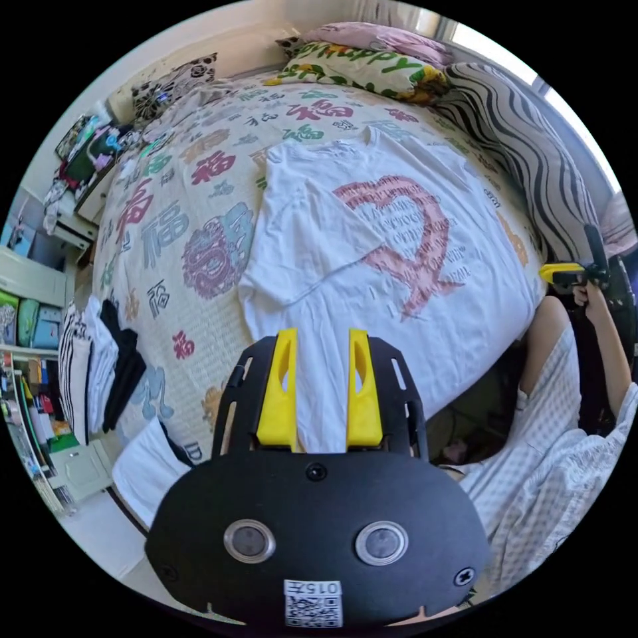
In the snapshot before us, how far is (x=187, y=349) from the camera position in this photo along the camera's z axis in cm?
30.1

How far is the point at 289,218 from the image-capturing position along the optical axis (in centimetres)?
32.4

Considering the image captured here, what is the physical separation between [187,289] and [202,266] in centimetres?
5.5

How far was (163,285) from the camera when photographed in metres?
0.310

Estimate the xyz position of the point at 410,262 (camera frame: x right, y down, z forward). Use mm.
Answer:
(165, -116, 314)

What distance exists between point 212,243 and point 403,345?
41.3 cm

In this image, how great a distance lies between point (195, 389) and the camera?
29.5 centimetres

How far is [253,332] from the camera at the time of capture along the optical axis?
303 mm

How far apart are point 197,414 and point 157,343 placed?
6.70 inches

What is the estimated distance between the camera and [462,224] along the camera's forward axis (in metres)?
0.325

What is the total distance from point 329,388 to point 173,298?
35.4 cm

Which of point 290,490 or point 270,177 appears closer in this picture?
point 290,490

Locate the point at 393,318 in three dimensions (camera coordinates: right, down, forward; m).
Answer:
(0.121, -0.012, 0.305)

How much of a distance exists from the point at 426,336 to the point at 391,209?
26.1 cm

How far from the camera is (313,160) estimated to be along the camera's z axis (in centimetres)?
33.9

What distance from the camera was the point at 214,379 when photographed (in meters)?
0.298

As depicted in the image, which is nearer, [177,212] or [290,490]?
[290,490]

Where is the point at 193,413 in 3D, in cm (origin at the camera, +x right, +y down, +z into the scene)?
(-25.3, 17.3, 29.0)

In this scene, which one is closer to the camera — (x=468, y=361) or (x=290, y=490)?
(x=290, y=490)

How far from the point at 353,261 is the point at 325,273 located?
0.054 meters

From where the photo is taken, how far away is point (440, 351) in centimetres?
30.0
